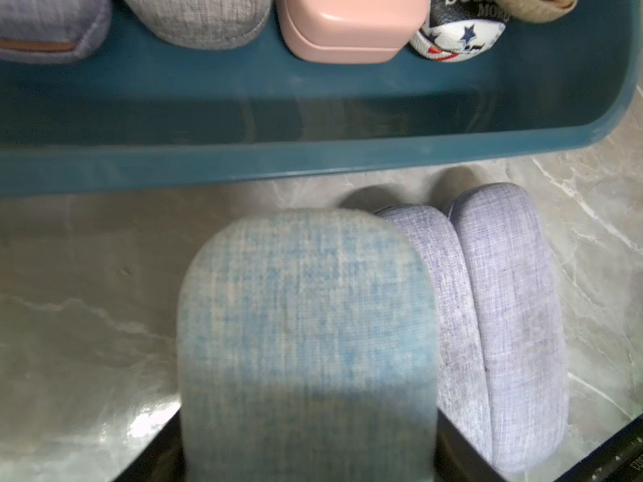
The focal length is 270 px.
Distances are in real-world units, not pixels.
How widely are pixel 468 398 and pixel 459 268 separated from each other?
0.196ft

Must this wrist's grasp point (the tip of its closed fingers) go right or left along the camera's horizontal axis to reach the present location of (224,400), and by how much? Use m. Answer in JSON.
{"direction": "left", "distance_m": 0.016}

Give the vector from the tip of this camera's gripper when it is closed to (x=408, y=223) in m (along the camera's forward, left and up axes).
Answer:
(0.036, -0.046, 0.057)

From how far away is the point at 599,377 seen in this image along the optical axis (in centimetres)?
23.6

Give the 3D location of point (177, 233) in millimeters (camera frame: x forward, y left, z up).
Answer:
(121, 67, 3)

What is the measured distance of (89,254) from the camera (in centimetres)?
10.9

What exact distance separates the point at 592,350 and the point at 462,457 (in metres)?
0.257

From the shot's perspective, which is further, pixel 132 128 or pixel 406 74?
pixel 406 74

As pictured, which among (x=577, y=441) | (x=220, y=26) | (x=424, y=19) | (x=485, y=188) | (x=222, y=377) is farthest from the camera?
(x=577, y=441)

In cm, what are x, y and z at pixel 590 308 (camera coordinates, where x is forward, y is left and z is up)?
(23.2, -21.8, -5.2)

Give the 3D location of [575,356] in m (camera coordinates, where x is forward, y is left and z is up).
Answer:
(0.225, -0.200, -0.085)

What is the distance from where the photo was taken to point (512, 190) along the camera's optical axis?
6.12 inches

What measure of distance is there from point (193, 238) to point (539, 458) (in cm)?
22.3

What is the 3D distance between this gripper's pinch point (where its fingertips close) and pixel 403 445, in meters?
0.040

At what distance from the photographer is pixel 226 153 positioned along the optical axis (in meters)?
0.061

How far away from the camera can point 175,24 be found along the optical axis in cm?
9.6

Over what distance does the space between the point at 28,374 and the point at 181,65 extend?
0.136m

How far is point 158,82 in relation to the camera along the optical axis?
11.5 centimetres

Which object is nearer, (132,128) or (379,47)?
(132,128)

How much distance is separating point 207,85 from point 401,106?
0.107m

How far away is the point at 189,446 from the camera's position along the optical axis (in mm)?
59

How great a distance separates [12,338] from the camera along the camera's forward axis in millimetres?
100

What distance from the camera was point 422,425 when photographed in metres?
0.067

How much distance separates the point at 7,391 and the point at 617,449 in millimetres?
414

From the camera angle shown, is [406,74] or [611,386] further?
[611,386]

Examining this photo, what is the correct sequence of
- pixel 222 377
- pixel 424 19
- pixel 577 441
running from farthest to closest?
pixel 577 441 → pixel 424 19 → pixel 222 377

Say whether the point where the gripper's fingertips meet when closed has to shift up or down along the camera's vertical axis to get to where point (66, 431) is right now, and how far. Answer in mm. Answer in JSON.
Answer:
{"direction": "down", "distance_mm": 25}
